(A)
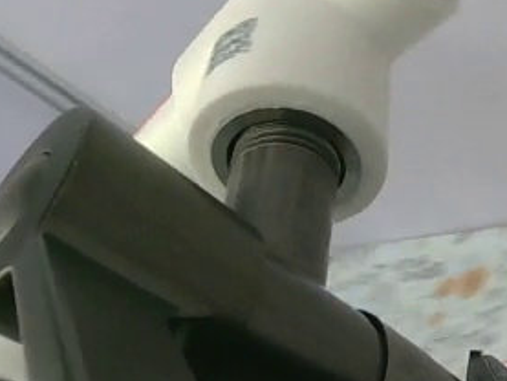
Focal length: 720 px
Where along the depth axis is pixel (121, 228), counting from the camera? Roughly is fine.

Approximately 90 mm.

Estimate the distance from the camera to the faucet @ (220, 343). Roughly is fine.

Around 91 mm.

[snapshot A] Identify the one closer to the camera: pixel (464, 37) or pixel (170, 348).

Pixel (170, 348) is nearer the lens.

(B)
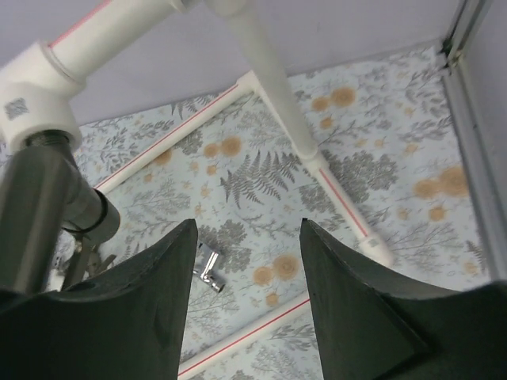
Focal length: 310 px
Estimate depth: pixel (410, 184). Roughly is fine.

Approximately 464 mm.

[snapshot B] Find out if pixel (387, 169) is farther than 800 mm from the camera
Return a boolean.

False

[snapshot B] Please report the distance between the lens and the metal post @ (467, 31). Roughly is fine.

The depth is 477 mm.

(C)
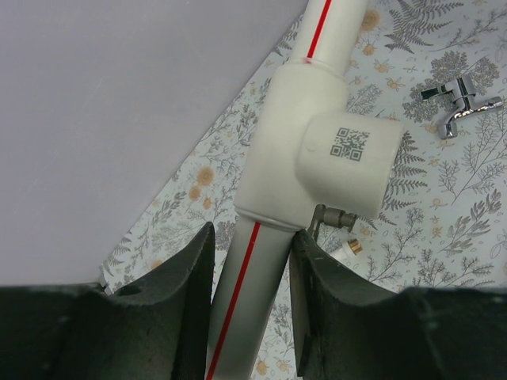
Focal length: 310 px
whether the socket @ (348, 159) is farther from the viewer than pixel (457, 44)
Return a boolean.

False

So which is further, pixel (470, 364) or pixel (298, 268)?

Probably pixel (298, 268).

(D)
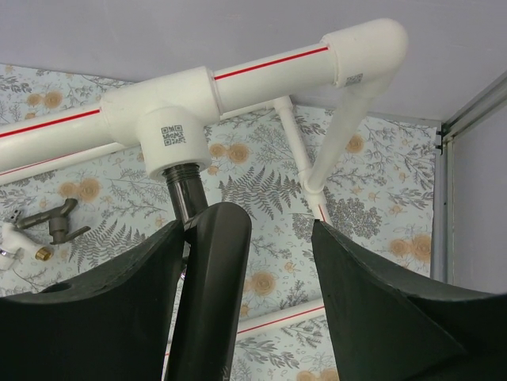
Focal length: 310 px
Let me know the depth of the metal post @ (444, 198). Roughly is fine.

That's 560 mm.

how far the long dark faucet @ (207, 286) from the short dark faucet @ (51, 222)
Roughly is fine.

roughly 538 mm

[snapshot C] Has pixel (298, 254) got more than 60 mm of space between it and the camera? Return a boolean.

True

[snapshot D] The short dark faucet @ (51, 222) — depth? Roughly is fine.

Approximately 540 mm.

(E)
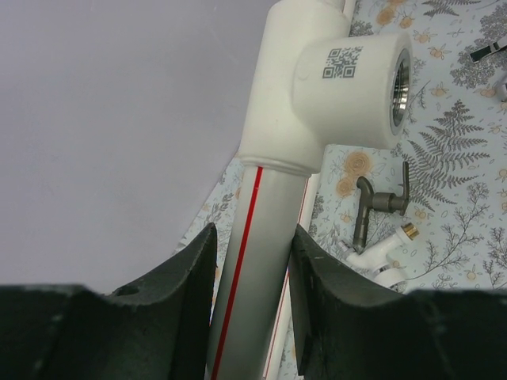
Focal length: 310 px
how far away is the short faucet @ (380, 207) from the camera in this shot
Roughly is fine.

About 445 mm from the camera.

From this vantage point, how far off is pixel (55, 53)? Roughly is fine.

Looks like 383 mm.

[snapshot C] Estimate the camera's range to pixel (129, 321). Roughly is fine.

It's 46 mm away.

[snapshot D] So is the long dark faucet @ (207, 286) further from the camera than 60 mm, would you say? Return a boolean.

True

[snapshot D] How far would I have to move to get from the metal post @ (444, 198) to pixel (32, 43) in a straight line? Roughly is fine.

My estimate is 824 mm.

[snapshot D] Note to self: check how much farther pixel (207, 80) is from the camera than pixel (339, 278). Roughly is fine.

That's about 67 mm.

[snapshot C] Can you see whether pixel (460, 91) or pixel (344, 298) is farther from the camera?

Pixel (460, 91), by depth.

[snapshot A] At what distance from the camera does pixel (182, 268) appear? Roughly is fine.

About 92 mm from the camera.

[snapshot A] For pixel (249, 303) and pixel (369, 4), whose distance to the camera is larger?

Pixel (369, 4) is farther.

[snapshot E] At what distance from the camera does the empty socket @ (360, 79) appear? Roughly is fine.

92 mm.

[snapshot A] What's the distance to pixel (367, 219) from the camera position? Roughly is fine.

That's 882 mm.

